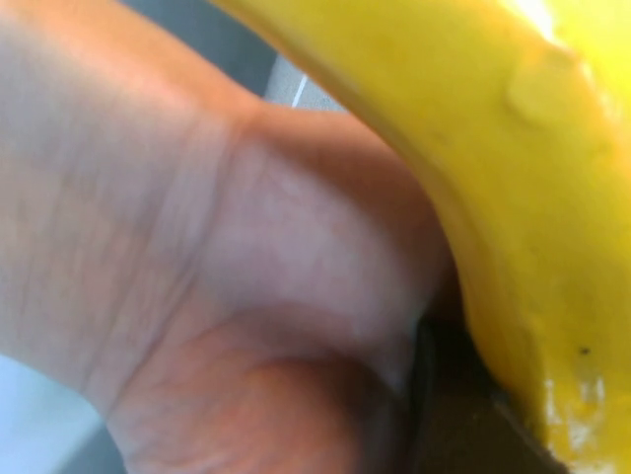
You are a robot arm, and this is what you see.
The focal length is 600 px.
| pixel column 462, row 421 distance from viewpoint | 75 millimetres |
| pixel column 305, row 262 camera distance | 107 millimetres |
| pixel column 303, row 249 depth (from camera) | 107 millimetres |
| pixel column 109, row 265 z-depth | 106 millimetres |
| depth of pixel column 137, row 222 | 106 millimetres |
